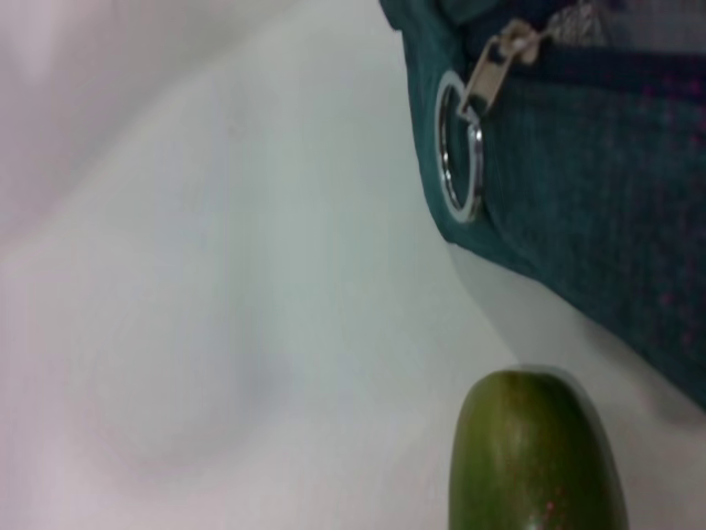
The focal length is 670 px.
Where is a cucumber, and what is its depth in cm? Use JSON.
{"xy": [533, 468], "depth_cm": 16.1}
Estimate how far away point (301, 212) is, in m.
0.229
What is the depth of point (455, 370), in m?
0.209
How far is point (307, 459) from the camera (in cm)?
21.2
